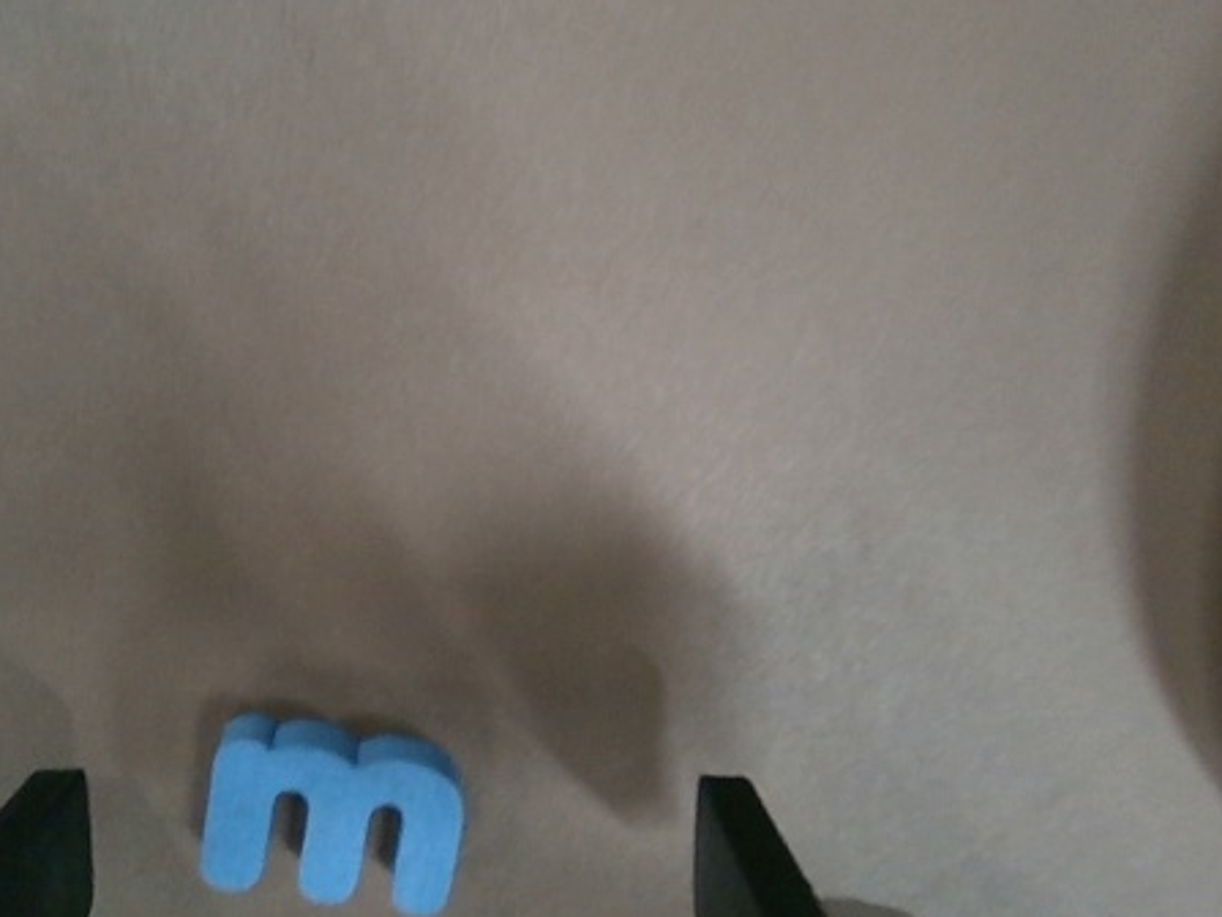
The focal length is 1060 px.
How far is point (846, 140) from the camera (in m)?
0.142
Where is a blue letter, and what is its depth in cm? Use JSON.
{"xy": [345, 779], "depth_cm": 14.7}
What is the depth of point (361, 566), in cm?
15.0
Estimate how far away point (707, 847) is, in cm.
14.2
